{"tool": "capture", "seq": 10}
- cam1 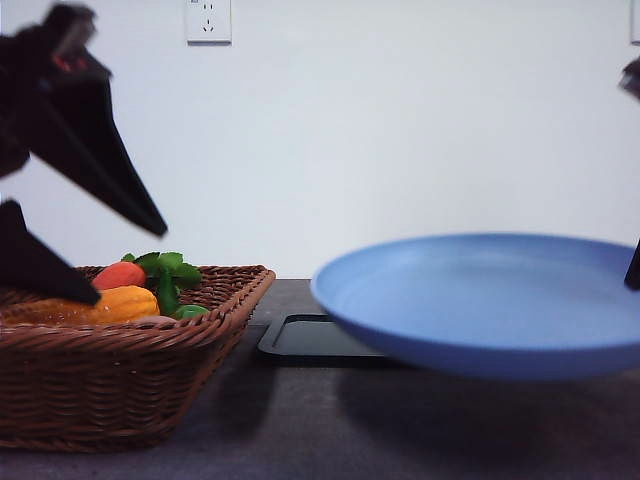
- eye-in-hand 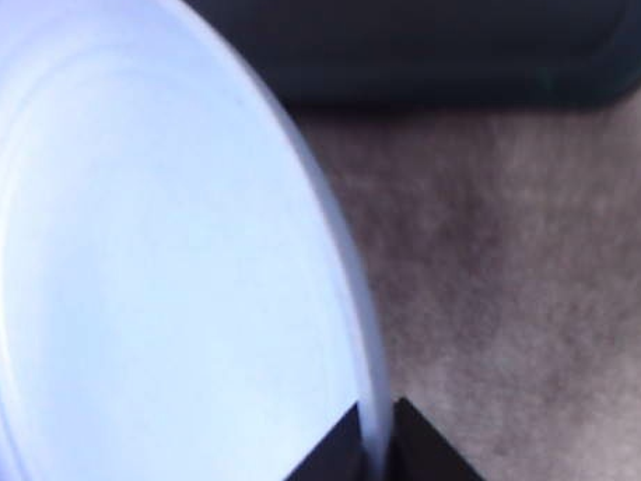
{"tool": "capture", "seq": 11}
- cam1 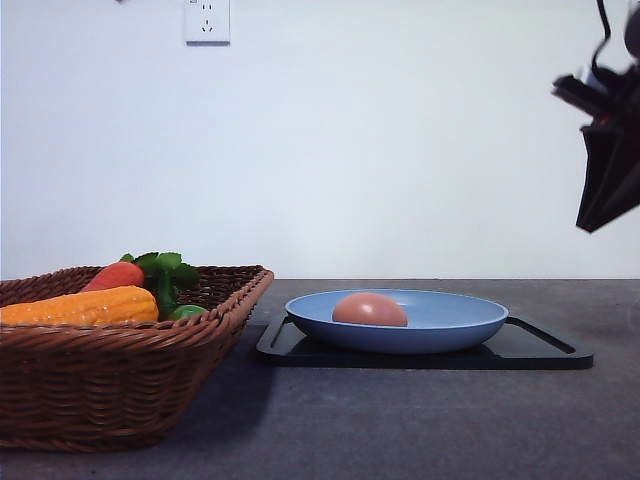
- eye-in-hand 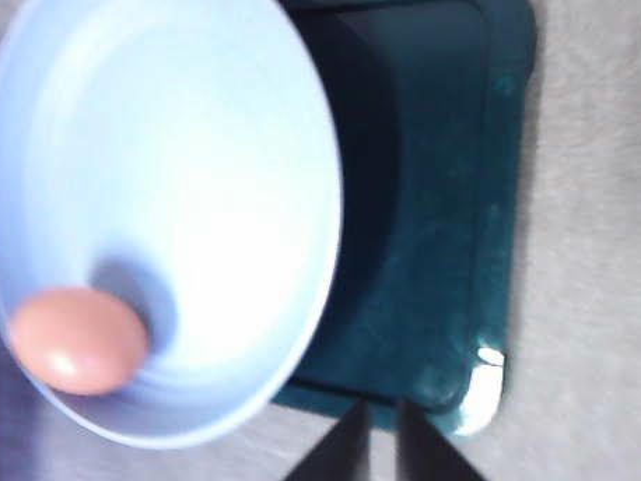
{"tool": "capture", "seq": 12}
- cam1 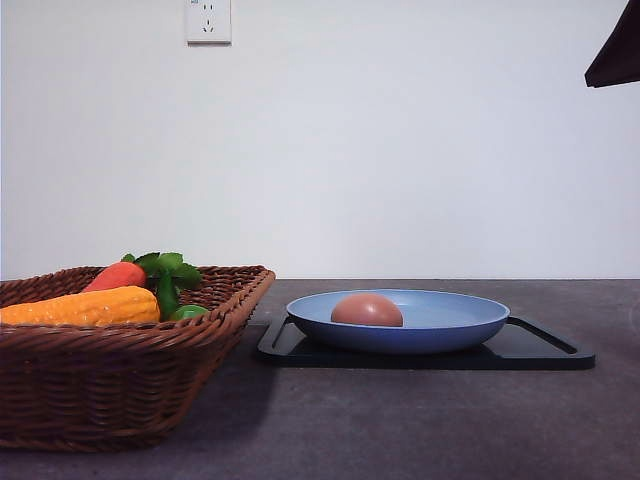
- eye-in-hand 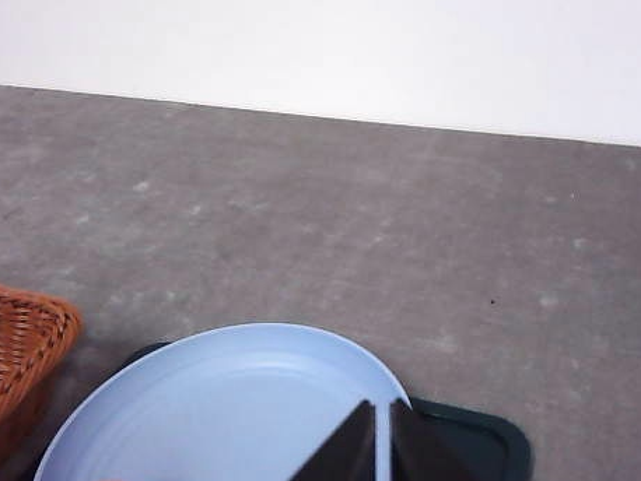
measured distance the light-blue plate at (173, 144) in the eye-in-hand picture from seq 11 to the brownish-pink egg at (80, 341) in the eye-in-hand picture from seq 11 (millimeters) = 89
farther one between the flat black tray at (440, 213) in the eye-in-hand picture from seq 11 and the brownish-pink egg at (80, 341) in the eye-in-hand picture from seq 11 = brownish-pink egg
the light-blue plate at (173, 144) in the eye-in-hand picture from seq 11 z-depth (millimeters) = 277
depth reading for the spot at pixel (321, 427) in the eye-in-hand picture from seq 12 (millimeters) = 375
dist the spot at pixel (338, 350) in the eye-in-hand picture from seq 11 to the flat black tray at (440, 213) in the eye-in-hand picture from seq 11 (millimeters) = 67
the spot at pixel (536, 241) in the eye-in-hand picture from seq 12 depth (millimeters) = 525
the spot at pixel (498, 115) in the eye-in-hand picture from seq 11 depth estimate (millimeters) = 202
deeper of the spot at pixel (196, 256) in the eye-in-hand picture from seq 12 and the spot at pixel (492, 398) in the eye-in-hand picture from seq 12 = spot at pixel (196, 256) in the eye-in-hand picture from seq 12
